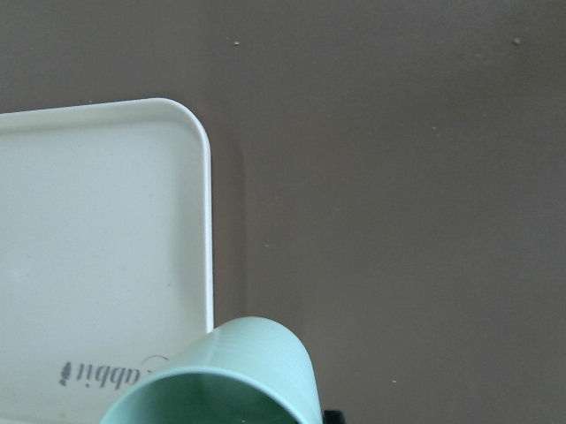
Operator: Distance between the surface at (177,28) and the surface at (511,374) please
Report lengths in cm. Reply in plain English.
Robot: Between the surface at (177,28) and the surface at (511,374), the distance is 27.3 cm.
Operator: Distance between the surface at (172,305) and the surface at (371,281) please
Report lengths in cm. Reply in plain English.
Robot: Between the surface at (172,305) and the surface at (371,281), the distance is 12.3 cm.
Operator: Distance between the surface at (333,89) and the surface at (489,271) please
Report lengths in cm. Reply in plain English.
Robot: Between the surface at (333,89) and the surface at (489,271), the distance is 12.7 cm.
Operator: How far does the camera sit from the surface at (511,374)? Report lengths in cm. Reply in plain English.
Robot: The surface at (511,374) is at a depth of 20.6 cm.
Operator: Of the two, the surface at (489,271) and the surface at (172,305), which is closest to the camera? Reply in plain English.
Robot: Of the two, the surface at (489,271) and the surface at (172,305), the one nearest the camera is the surface at (489,271).
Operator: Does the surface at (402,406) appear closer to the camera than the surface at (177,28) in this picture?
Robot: yes
